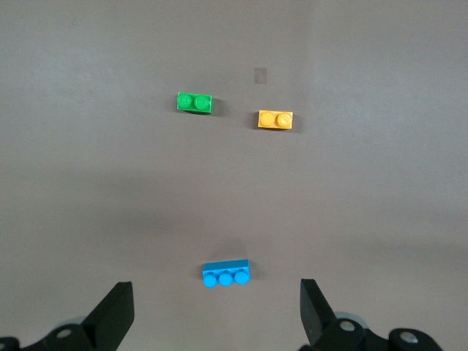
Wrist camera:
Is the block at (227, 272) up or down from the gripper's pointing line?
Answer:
down
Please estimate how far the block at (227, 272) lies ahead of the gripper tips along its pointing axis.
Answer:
39.4 centimetres
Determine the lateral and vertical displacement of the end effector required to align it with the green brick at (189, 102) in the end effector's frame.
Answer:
left: 7.6 centimetres; up: 17.0 centimetres
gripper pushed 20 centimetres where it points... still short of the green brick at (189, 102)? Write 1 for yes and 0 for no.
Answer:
1
